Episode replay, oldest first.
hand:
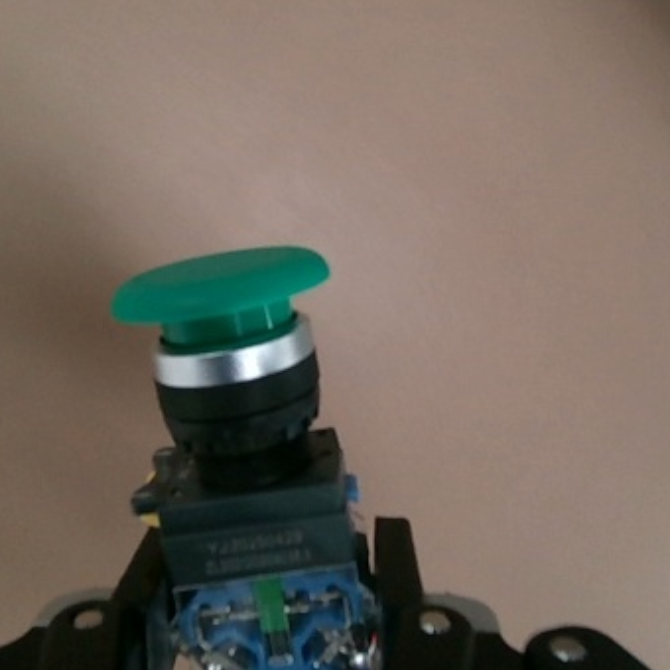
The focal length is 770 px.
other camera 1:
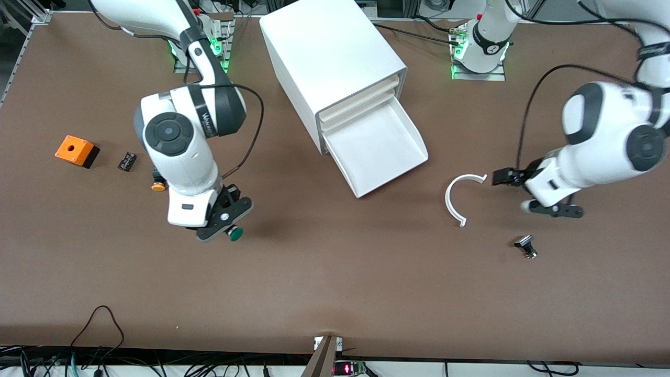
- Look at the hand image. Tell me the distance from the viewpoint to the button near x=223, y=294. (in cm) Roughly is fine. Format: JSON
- {"result_cm": 13}
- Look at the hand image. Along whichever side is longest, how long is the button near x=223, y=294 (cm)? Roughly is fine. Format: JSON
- {"result_cm": 4}
